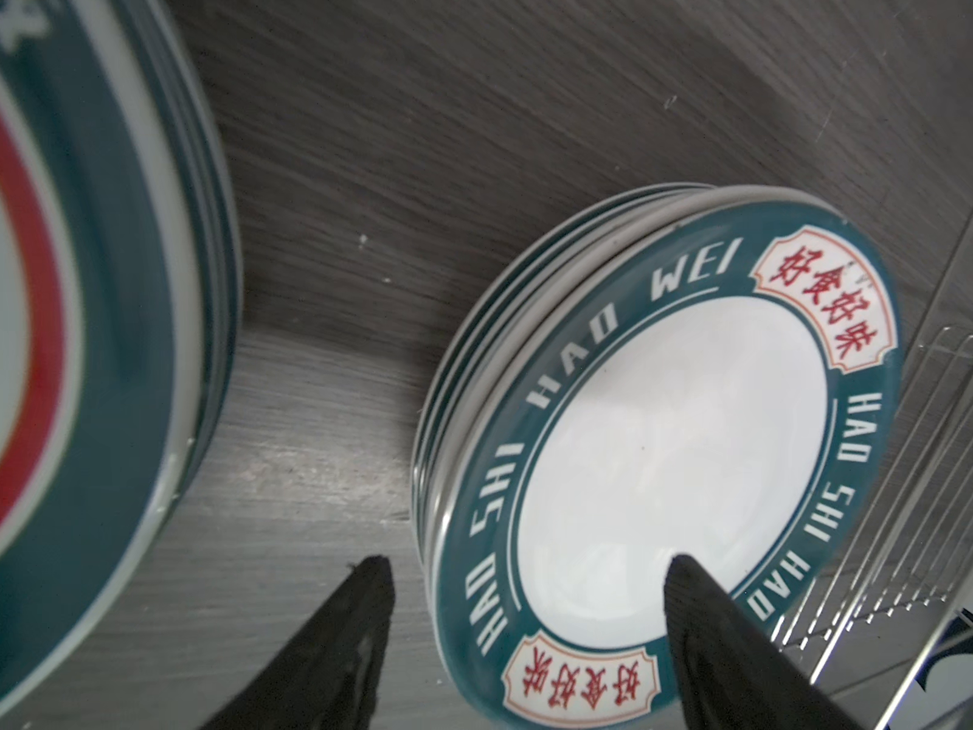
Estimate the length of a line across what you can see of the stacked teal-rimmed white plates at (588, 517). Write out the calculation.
Actual size ~ 16.4 cm
Edges: (461, 693), (820, 200)
Apparent size = sqrt((820 - 461)**2 + (693 - 200)**2) = 610 px
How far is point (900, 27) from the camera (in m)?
0.172
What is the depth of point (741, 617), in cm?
7.0
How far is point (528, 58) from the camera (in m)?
0.120
